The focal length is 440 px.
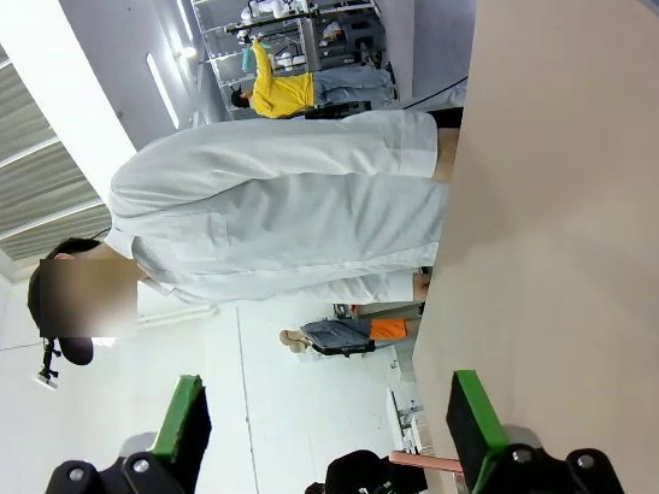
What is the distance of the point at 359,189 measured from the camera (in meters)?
0.77

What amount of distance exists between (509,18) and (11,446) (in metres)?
5.80

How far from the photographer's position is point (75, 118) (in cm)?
301.7

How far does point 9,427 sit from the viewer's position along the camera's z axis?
3896mm

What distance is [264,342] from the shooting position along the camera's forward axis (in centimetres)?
571.5

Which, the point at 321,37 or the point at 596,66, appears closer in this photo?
the point at 596,66

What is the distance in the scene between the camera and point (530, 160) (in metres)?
0.37

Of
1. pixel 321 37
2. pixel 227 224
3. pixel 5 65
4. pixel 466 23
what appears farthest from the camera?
pixel 321 37

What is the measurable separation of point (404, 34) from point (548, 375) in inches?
140.55

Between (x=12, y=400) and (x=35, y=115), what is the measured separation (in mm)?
3427

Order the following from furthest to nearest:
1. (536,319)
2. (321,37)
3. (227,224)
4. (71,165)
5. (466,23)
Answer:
1. (321,37)
2. (71,165)
3. (466,23)
4. (227,224)
5. (536,319)

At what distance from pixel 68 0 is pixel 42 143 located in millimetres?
1664

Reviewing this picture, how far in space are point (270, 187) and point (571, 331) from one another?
549mm

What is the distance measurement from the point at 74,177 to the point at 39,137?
2.062 feet

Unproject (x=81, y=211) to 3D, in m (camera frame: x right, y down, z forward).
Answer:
(-2.820, -0.433, 4.404)

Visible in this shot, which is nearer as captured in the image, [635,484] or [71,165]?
[635,484]

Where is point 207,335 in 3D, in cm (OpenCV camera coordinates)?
(-165.8, 119.2, 568.6)

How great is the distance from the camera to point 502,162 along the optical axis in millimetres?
424

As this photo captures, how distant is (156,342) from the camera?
17.893 feet

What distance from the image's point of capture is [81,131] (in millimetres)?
3124

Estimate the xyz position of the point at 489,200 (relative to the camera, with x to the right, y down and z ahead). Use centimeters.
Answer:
(18.7, -5.5, 48.4)

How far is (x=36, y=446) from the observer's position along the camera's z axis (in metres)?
3.94

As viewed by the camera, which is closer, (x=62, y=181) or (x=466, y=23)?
(x=466, y=23)
